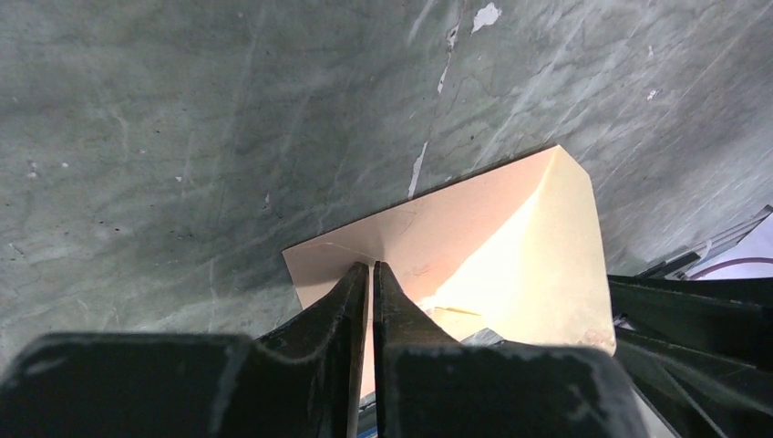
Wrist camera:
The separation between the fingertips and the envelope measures 7 cm.
